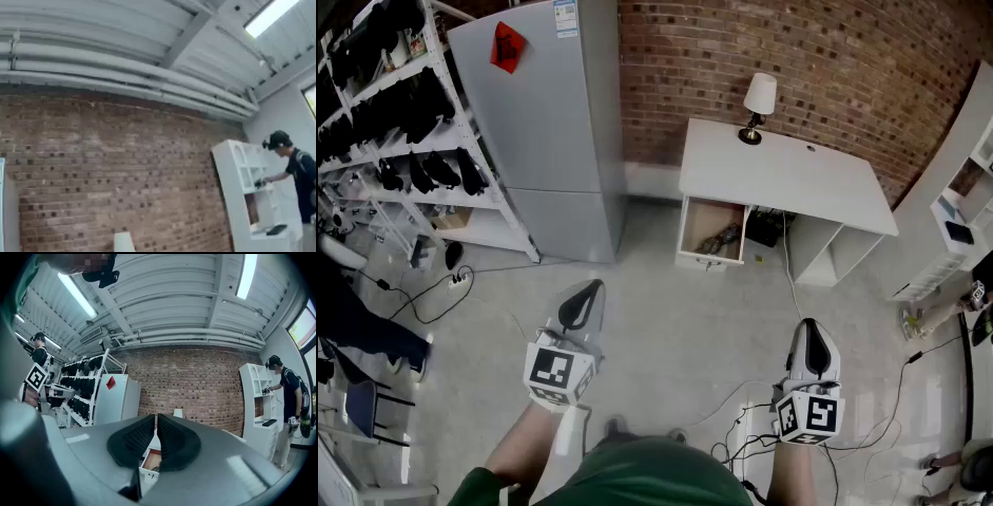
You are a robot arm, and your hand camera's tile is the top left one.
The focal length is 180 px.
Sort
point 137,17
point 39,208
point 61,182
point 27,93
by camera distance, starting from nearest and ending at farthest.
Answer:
point 39,208, point 61,182, point 27,93, point 137,17

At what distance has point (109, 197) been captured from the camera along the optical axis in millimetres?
1282

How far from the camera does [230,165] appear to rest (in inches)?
77.22

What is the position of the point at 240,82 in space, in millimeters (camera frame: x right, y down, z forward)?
(1257, -694, 2734)

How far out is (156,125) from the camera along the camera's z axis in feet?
6.443

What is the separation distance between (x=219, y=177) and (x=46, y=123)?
200.8cm

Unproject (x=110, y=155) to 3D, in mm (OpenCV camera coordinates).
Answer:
(-407, 252, 1478)

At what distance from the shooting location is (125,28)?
5.420 ft

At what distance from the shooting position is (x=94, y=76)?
1.527 metres

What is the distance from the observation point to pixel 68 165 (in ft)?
4.053

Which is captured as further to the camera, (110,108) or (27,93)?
(110,108)

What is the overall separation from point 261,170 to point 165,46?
1949 mm

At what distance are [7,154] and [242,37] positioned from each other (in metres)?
2.628

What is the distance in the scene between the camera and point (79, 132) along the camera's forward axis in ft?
4.689

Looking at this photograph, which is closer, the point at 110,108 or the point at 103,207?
the point at 103,207

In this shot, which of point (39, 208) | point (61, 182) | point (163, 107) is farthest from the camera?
point (163, 107)

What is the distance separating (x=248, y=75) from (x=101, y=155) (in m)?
2.407

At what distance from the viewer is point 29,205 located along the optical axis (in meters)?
0.922

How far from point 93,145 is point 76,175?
0.314m

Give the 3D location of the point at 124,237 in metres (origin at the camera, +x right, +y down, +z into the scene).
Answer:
(-0.207, 0.762, 1.030)

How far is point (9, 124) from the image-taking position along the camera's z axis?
3.702 ft

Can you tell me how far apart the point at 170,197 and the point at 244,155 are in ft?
3.605
